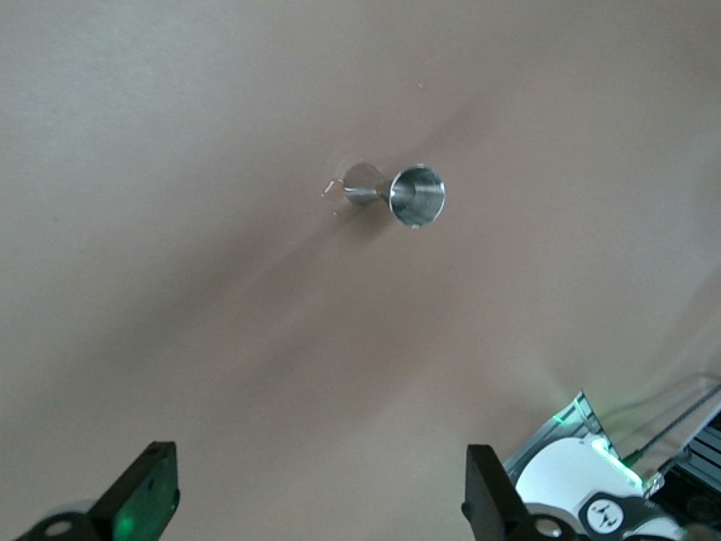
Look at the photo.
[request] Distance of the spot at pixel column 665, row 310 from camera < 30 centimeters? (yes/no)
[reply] No
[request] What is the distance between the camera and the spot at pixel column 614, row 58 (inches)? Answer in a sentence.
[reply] The spot at pixel column 614, row 58 appears at a camera distance of 21.7 inches.
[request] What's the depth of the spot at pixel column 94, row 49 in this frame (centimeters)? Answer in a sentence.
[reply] The range from the camera to the spot at pixel column 94, row 49 is 36.5 centimeters.
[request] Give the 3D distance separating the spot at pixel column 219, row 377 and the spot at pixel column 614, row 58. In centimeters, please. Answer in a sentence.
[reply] The segment joining the spot at pixel column 219, row 377 and the spot at pixel column 614, row 58 has a length of 55.0 centimeters.
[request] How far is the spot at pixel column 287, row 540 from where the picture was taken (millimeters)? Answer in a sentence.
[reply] The distance between the lens and the spot at pixel column 287, row 540 is 549 millimeters.
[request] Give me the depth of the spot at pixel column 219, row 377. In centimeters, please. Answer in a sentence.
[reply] The spot at pixel column 219, row 377 sits 46.9 centimeters from the camera.
